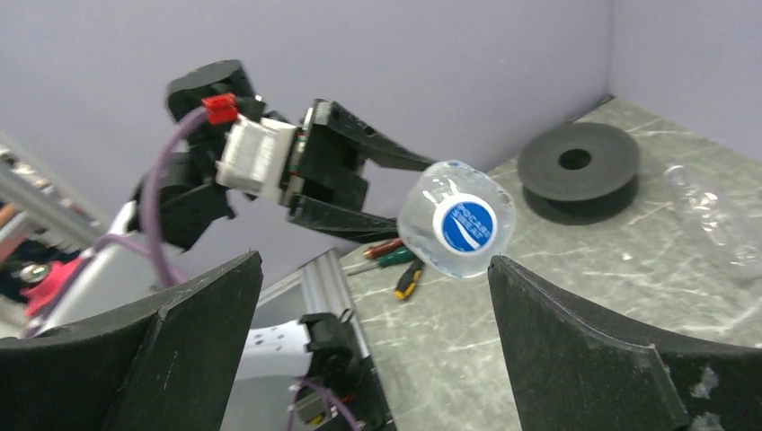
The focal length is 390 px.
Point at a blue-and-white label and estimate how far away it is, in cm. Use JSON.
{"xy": [466, 220], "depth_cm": 18.6}
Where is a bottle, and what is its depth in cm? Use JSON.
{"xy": [723, 231], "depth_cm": 57.2}
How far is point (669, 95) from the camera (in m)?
0.724
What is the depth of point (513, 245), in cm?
69.9
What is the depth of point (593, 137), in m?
0.702
